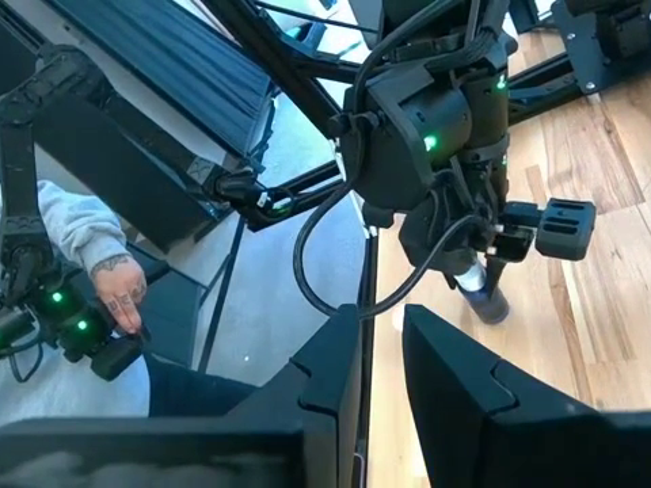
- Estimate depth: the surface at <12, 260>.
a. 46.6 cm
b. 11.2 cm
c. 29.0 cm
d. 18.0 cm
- a
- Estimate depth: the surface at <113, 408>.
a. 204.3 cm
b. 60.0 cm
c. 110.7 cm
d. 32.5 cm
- b
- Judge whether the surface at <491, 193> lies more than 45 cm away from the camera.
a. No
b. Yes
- a
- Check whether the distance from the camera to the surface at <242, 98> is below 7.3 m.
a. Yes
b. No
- a
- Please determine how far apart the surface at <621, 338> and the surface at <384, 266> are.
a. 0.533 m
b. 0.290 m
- b
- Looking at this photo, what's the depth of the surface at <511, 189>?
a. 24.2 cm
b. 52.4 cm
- b
